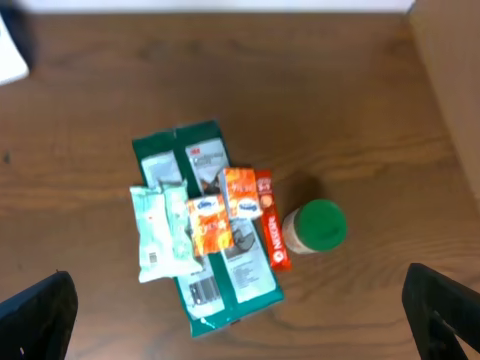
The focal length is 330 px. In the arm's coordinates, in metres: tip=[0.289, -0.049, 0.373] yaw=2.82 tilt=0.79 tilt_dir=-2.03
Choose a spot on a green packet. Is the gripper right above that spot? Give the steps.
Green packet: at (228, 290)
Spot straight below the gripper: (195, 296)
Offset right in the picture: about 0.045 m
Offset up in the picture: about 0.008 m
Picture right, in the arm's axes = (cos(yaw), sin(yaw)) = (cos(2.82), sin(2.82)) = (-0.949, 0.316)
Picture up, in the arm's axes = (-sin(yaw), cos(yaw)) = (-0.316, -0.949)
Move = offset right * picture right + offset up * picture up = 0.045 * (-0.949, 0.316) + 0.008 * (-0.316, -0.949) = (-0.045, 0.007) m
Goal = tip + move = (0.289, -0.049) + (-0.045, 0.007) = (0.244, -0.042) m
Distance to move = sqrt((-0.045)^2 + 0.007^2) = 0.046 m
Lined up (within 0.02 m)? 0.046 >= 0.02, so no
